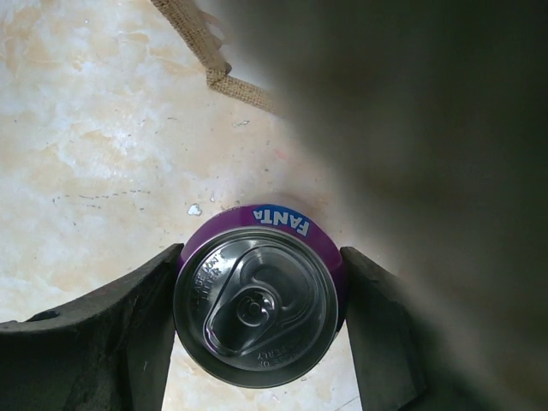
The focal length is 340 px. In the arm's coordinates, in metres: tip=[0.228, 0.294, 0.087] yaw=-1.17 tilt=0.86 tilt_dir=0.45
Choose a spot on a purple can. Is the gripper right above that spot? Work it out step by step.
Purple can: pixel (259, 299)
Where the gripper would land: (265, 253)
Error right in the image ≈ 0.001 m
Error up in the image ≈ -0.008 m
Image right, in the arm's axes = (cos(yaw), sin(yaw)) = (cos(-1.17), sin(-1.17)) = (0.390, -0.921)
Image up, in the arm's axes = (-sin(yaw), cos(yaw)) = (0.921, 0.390)
Move = error right × image right + error up × image up = 0.001 × (0.390, -0.921) + (-0.008) × (0.921, 0.390) = (-0.007, -0.004) m
Target = tip + move = (0.228, 0.294) + (-0.007, -0.004) = (0.221, 0.290) m
Length of the move = √((-0.007)² + (-0.004)²) = 0.008 m
Lined up (within 0.02 m)? 0.008 < 0.02, so yes
